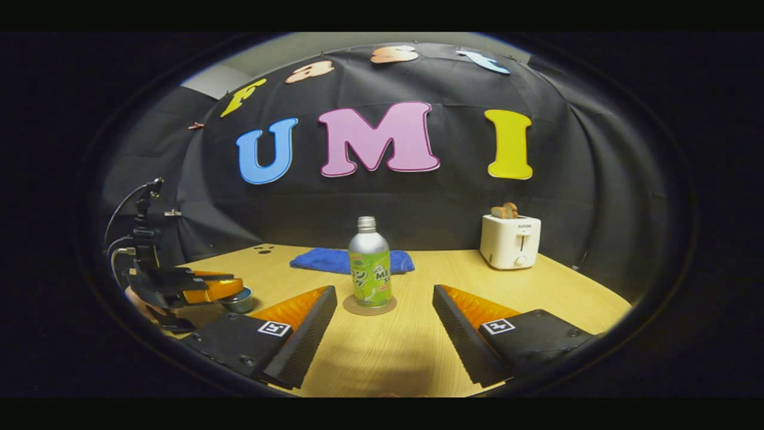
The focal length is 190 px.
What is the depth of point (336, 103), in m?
0.489
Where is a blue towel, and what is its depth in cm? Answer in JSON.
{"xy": [327, 260], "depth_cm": 52.3}
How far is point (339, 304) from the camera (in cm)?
32.2
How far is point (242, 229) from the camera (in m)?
0.655
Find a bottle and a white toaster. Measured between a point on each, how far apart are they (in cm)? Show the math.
Bottle: at (367, 248), depth ≈ 28.0 cm
White toaster: at (510, 235), depth ≈ 38.6 cm
Difference across the image ≈ 33.4 cm
Depth difference = 38.6 - 28.0 = 10.6 cm
Distance = √(difference across the image² + depth difference²) = √(33.4² + 10.6²) = 35.0 cm
